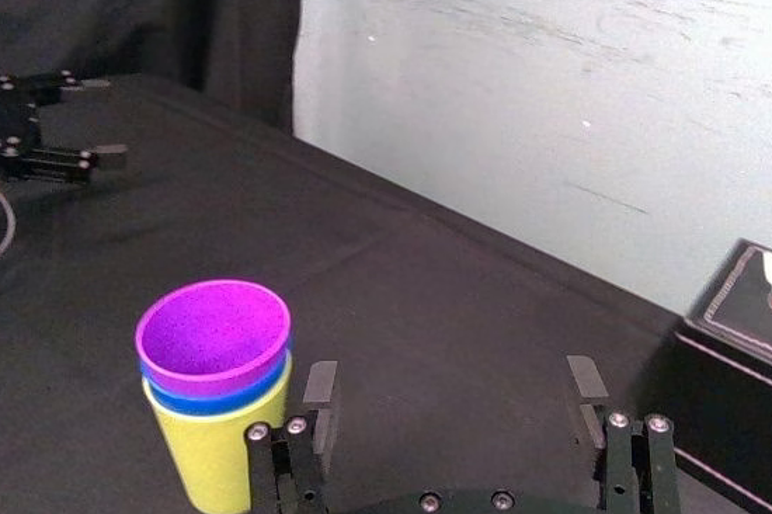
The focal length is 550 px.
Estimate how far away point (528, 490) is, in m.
0.30
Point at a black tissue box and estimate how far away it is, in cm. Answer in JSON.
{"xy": [762, 396], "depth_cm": 27.4}
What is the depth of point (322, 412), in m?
0.16
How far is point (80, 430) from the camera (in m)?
0.31
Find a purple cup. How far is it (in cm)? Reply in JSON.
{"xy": [212, 336], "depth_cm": 27.3}
